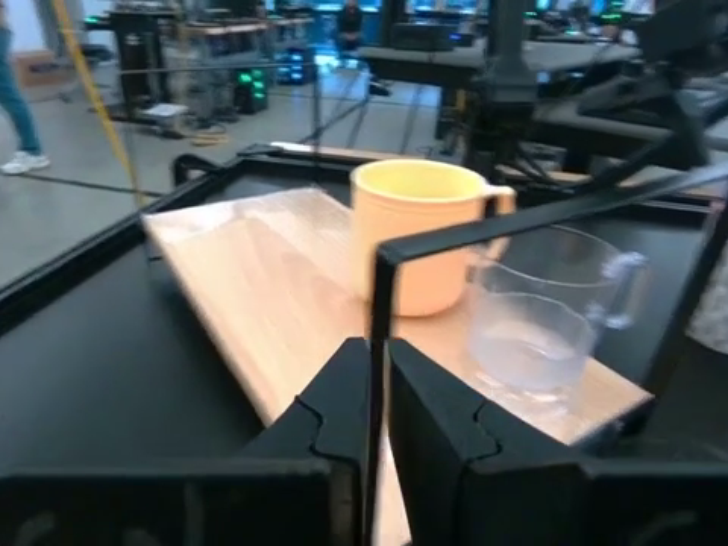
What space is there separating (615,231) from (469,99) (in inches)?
9.82

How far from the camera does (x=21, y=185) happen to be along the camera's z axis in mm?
3199

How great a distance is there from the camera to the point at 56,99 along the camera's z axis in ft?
18.092

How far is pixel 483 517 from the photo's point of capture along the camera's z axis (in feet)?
0.181

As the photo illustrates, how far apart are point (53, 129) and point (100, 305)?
199.79 inches

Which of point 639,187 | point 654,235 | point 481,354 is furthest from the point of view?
point 654,235

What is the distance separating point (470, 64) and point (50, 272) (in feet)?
2.917

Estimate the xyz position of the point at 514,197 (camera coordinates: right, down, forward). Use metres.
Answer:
(0.206, -0.103, 0.691)

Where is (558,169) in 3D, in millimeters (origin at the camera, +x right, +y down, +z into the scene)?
(364, -195, 946)

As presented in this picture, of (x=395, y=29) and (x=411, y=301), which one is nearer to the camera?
(x=411, y=301)

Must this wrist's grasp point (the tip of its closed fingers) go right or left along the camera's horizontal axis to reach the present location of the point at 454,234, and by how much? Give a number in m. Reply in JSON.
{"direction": "right", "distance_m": 0.022}

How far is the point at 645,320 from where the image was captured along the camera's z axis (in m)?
0.453

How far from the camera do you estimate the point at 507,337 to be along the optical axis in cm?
26.4

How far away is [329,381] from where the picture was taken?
8.1cm

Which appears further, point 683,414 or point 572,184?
point 572,184

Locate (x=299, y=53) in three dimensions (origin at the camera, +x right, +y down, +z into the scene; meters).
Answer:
(-0.717, -2.418, 5.390)

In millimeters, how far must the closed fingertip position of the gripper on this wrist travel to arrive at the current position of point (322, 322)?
238

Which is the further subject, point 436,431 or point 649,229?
point 649,229

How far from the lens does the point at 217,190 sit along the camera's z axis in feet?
2.286

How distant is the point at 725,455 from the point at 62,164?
4.281m

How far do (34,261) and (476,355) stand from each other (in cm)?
264.4

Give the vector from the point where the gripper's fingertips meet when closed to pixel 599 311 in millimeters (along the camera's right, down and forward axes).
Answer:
(114, -1, 142)

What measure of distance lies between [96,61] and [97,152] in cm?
179.6

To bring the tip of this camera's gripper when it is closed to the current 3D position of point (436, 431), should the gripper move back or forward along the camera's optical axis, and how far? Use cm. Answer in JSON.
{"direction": "back", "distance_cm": 4.0}

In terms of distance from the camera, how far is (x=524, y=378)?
0.272 meters

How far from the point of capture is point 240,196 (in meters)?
0.683

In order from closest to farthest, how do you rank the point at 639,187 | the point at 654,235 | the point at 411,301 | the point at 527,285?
the point at 639,187 → the point at 527,285 → the point at 411,301 → the point at 654,235
